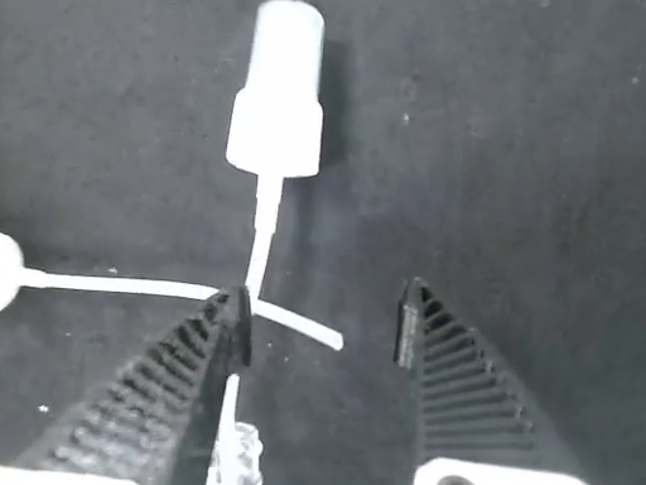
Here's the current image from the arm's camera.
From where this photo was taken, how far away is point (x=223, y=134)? 6.3 inches
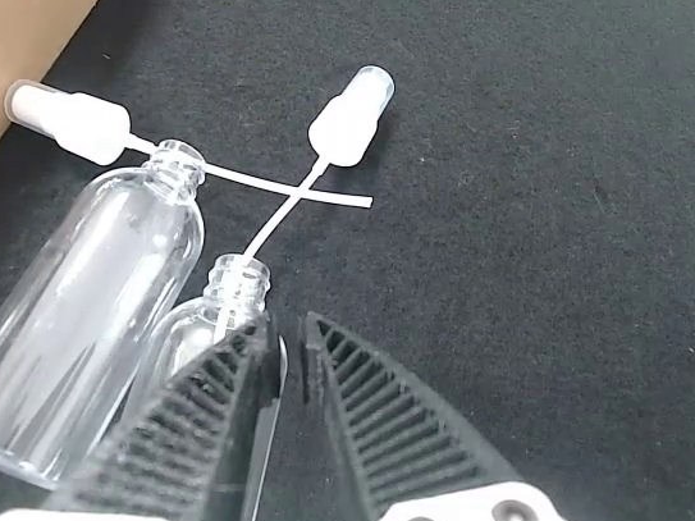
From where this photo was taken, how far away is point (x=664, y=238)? 9.2 inches
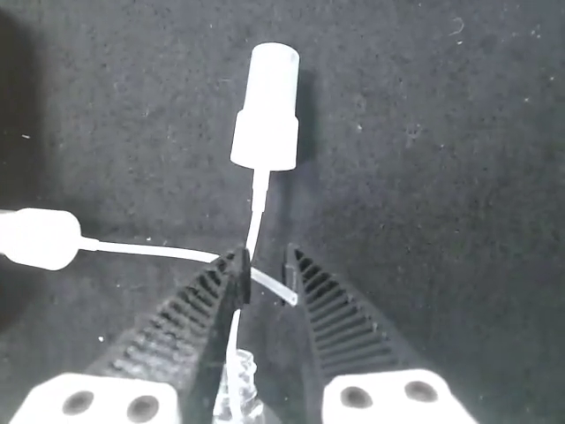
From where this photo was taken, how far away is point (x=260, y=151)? 5.5 inches
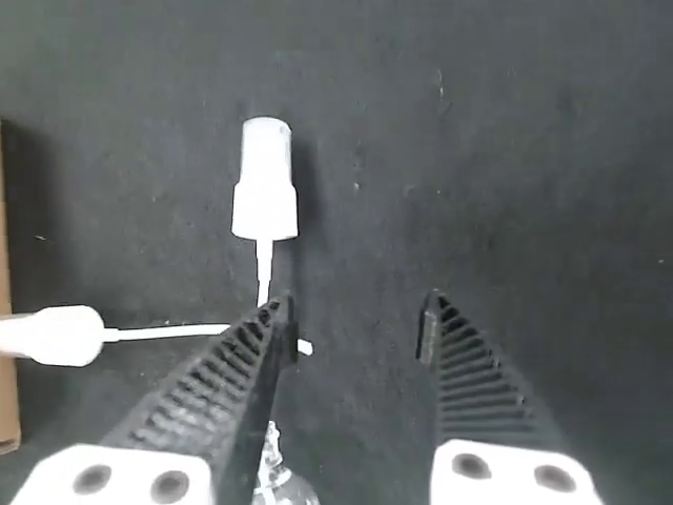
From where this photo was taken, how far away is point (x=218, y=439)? 3.3 inches
